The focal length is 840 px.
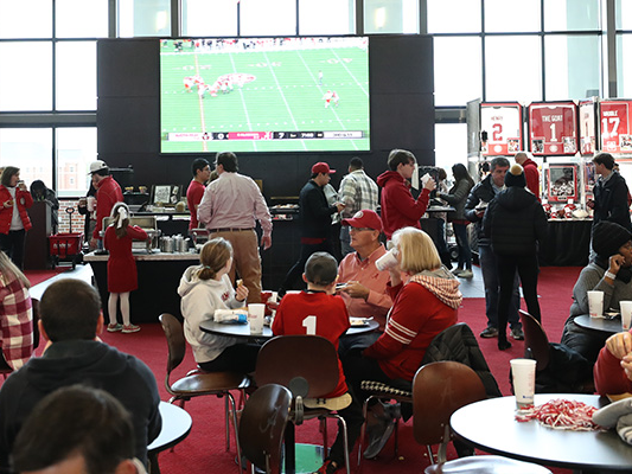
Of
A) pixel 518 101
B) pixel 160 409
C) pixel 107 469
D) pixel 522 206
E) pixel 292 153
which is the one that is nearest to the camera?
pixel 107 469

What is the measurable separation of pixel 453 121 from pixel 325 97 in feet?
12.1

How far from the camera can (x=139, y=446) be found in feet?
7.10

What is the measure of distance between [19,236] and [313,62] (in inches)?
210

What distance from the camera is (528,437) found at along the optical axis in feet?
8.05

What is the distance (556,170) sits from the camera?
44.8 ft

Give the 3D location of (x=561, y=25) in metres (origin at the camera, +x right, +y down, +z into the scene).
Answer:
(4.43, -3.84, 15.58)

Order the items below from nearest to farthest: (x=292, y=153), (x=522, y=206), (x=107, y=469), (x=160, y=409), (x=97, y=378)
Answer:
(x=107, y=469) < (x=97, y=378) < (x=160, y=409) < (x=522, y=206) < (x=292, y=153)

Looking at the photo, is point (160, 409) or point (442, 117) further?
point (442, 117)

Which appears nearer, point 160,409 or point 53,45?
point 160,409

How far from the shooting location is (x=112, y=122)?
12.3 m

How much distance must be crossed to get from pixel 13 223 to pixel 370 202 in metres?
4.04

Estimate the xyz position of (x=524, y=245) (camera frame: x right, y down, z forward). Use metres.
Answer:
(1.63, 0.07, 6.73)

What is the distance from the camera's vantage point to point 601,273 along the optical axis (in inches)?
196

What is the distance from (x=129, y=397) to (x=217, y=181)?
5640 mm

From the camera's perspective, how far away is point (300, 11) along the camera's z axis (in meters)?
15.2

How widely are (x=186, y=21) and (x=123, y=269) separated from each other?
8.43 metres

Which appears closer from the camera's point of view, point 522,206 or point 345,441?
point 345,441

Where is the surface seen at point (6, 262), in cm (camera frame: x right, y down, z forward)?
(-159, 13, 421)

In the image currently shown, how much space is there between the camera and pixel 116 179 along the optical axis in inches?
457

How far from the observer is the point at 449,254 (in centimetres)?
1254

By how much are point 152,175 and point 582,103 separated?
7137mm

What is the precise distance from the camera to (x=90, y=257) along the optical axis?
7802 mm
